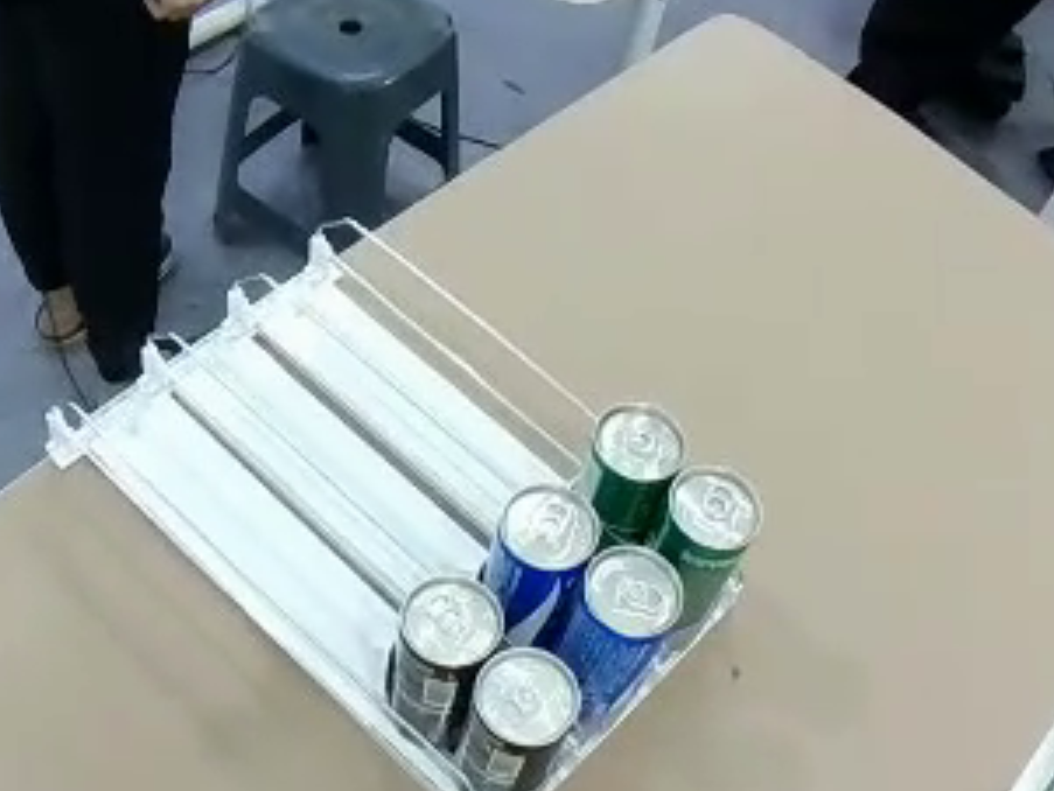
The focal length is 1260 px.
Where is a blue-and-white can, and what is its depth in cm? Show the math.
Location: (551, 533)
Edge pixels: (505, 610), (571, 490)
Size in the image = sqrt((571 - 505)^2 + (610 - 490)^2) = 137 px
True size: about 7.1 cm
Distance from the camera = focal length * true size / size in the image = 1260 * 7.1 / 137 = 65.3 cm
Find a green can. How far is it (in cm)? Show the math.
Location: (716, 516)
Edge pixels: (662, 527), (737, 565)
Size in the image = sqrt((737 - 662)^2 + (565 - 527)^2) = 84 px
True size: about 4.4 cm
Distance from the camera = focal length * true size / size in the image = 1260 * 4.4 / 84 = 66.0 cm
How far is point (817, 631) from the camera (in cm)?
79.1
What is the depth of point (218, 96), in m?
2.228
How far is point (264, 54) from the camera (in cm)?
171.1
